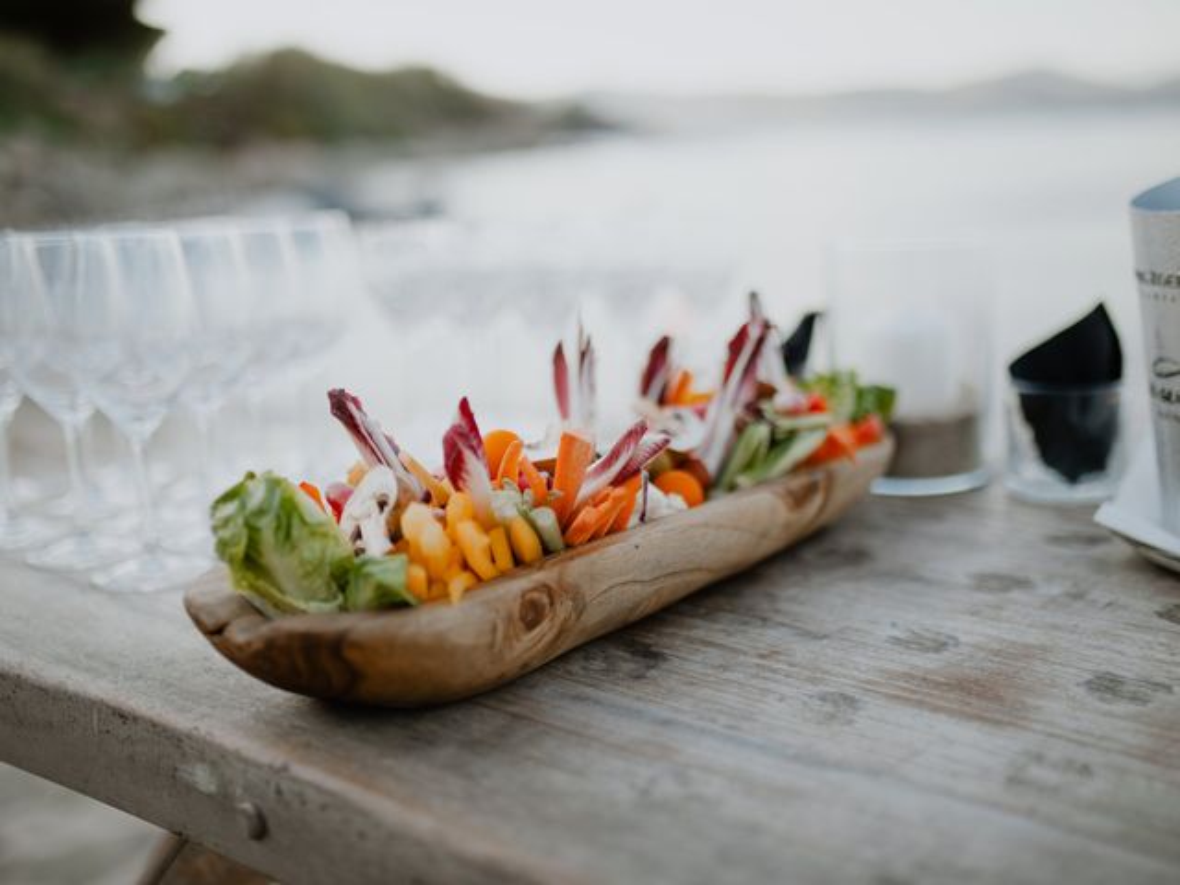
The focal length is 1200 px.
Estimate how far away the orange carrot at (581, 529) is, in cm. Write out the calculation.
Edges: (592, 508), (570, 547)
Real size ≈ 2.8 cm
Size in pixels = √((592 - 570)² + (547 - 508)²) = 45 px
Distance from the camera = focal length × real size / size in pixels = 1200 × 2.8 / 45 = 74.7 cm
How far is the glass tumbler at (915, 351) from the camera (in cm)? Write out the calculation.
Edges: (910, 242), (910, 495)
Real size ≈ 25.1 cm
Size in pixels = 495 - 242 = 253 px
Distance from the camera = focal length × real size / size in pixels = 1200 × 25.1 / 253 = 119.1 cm
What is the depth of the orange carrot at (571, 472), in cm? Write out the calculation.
Edges: (579, 435), (560, 524)
Real size ≈ 5.6 cm
Size in pixels = √((579 - 560)² + (524 - 435)²) = 91 px
Distance from the camera = focal length × real size / size in pixels = 1200 × 5.6 / 91 = 73.8 cm
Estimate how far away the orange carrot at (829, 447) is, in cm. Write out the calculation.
Edges: (805, 461), (856, 448)
Real size ≈ 4.3 cm
Size in pixels = √((856 - 805)² + (461 - 448)²) = 53 px
Distance from the camera = focal length × real size / size in pixels = 1200 × 4.3 / 53 = 97.4 cm
